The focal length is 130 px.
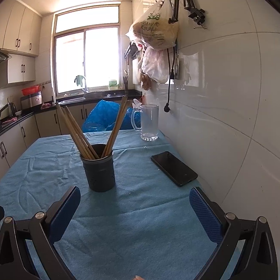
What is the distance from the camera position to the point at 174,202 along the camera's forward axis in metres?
0.281

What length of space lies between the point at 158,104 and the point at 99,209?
87.5cm

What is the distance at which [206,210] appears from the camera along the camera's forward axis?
0.077 meters

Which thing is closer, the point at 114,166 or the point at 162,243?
the point at 162,243

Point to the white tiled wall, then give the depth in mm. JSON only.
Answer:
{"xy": [245, 107], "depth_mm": 274}

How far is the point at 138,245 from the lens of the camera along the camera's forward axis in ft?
0.600

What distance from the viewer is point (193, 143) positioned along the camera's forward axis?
0.573 m

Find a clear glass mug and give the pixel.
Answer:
(149, 123)

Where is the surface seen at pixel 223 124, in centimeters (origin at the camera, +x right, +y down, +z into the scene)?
(27.8, -5.7, 37.4)

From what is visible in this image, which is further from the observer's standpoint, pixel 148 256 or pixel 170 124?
pixel 170 124

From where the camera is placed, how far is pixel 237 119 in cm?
30.9

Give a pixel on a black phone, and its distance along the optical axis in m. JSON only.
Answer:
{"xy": [174, 168], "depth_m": 0.391}

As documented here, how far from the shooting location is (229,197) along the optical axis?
33.7 cm

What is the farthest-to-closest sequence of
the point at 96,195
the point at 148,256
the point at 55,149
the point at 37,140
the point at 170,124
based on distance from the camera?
the point at 170,124 → the point at 37,140 → the point at 55,149 → the point at 96,195 → the point at 148,256

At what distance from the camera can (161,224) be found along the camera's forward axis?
226 millimetres

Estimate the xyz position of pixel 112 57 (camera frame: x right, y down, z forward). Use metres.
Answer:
(-0.430, -1.350, 1.811)

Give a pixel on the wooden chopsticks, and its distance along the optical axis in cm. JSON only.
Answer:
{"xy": [77, 131], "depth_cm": 29.6}

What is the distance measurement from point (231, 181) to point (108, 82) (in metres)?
2.125

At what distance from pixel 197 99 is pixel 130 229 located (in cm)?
52.2

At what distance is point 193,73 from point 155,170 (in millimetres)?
447

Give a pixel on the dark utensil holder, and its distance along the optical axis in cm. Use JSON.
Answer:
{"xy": [100, 170], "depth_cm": 28.2}

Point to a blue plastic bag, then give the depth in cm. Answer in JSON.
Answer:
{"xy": [103, 116], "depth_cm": 90.5}

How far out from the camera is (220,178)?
0.395m
